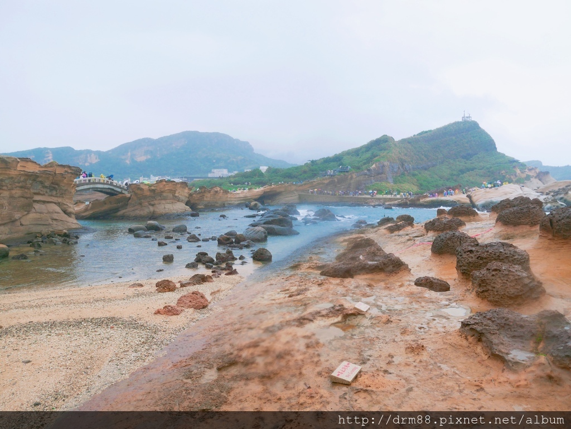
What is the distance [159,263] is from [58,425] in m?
11.7

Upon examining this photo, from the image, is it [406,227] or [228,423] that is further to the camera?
[406,227]

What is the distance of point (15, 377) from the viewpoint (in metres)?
4.84

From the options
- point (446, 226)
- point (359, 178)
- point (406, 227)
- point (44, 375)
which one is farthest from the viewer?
point (359, 178)

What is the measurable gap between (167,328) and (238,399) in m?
3.59

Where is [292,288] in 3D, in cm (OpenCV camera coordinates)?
(19, 200, 859)

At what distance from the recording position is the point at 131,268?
46.2 ft

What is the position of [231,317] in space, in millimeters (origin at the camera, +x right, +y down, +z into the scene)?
(-1226, 2350, 7250)

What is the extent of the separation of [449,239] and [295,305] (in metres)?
4.89

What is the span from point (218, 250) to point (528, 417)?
16256mm

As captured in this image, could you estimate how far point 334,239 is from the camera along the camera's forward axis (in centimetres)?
2003

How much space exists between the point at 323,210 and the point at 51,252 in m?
23.0

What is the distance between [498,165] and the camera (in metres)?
76.1

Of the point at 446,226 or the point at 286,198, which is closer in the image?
the point at 446,226

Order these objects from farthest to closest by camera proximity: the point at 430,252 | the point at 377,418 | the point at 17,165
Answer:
the point at 17,165 > the point at 430,252 > the point at 377,418

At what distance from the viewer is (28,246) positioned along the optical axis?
19094 mm

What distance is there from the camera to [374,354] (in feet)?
14.3

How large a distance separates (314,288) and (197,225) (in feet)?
77.5

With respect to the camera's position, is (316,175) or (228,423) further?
(316,175)

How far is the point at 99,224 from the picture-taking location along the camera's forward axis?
105ft

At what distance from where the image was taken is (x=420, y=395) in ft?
10.9

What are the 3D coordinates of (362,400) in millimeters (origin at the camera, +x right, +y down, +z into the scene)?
(819, 1988, 3398)

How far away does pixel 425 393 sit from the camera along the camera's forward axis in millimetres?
3350
